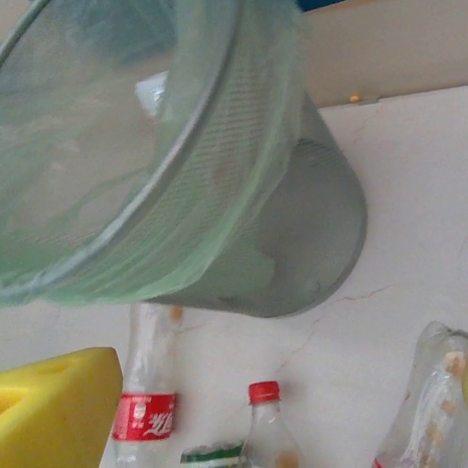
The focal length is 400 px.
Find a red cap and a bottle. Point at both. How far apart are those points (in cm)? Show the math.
Red cap: pixel (265, 392), depth ≈ 36.9 cm
Bottle: pixel (144, 422), depth ≈ 41.0 cm
Offset in the image plane ≈ 13.8 cm
Depth offset = 41.0 − 36.9 = 4.1 cm
Distance = √(offset in the image plane² + depth offset²) = √(13.8² + 4.1²) = 14.4 cm
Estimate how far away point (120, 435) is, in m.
0.41
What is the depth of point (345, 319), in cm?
39.8
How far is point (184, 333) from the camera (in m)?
0.49
